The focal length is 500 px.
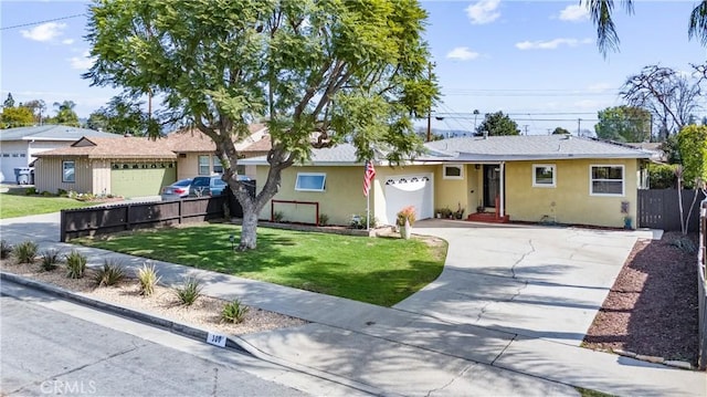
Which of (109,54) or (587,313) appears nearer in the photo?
(587,313)

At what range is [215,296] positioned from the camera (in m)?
9.66

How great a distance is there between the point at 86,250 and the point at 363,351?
9.99 m

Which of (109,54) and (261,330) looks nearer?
(261,330)

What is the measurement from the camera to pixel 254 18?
34.7 ft

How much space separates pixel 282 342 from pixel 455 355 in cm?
253

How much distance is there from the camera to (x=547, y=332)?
788 centimetres

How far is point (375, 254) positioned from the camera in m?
13.8

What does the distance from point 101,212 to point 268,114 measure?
7.81 m

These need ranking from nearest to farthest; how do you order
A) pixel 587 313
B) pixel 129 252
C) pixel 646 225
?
pixel 587 313 → pixel 129 252 → pixel 646 225

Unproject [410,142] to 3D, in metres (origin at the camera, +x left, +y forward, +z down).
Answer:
(-1.62, 14.31, -1.60)

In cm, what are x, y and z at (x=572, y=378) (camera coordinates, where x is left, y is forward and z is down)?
(-272, 625, 224)

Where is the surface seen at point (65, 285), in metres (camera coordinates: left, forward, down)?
(5.88, 10.27, 1.78)

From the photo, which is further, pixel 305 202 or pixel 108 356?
pixel 305 202

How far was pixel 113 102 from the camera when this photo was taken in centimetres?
1271

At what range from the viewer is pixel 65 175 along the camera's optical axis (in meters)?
29.3

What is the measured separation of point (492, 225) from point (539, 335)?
40.3 feet

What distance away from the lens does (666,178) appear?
84.1 ft

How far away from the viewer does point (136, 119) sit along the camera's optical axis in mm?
12852

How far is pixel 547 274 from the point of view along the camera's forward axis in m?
11.6

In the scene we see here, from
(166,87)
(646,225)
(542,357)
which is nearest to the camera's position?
(542,357)

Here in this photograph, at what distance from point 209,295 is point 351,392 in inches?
183

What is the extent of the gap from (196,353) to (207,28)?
6535 millimetres
